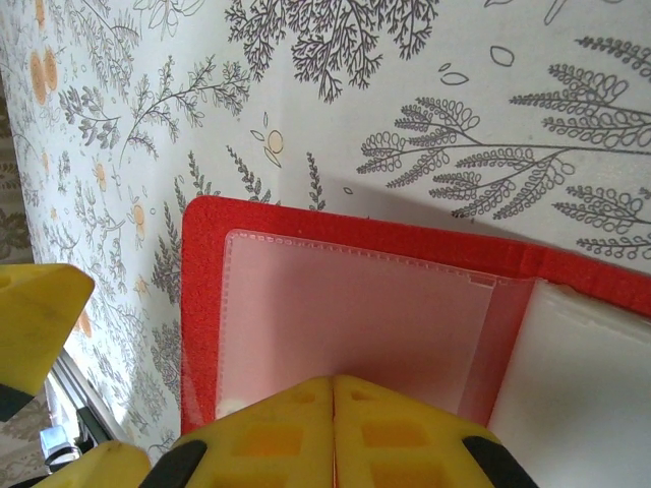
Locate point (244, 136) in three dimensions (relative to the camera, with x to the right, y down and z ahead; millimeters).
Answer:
(-29, -37, 139)

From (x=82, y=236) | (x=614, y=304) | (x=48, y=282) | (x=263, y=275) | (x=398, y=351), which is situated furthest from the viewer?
(x=82, y=236)

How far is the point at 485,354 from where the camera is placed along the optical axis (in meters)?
0.08

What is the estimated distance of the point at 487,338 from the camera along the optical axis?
84 millimetres

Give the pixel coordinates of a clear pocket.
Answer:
(345,315)

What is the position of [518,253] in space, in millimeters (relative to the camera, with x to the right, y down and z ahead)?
(38, 2, 79)

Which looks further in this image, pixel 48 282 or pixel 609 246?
pixel 48 282

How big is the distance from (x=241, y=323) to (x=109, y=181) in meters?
0.17

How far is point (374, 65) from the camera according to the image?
97mm

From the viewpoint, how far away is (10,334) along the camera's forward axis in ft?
0.52

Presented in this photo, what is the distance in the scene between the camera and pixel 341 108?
10.7cm

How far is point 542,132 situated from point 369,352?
62 millimetres

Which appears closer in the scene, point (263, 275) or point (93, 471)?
point (93, 471)

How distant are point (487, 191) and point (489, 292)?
21 mm

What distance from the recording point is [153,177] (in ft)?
0.64

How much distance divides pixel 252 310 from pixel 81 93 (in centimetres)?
21.7

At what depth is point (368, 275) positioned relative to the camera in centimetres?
9.5

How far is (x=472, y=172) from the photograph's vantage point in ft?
0.28
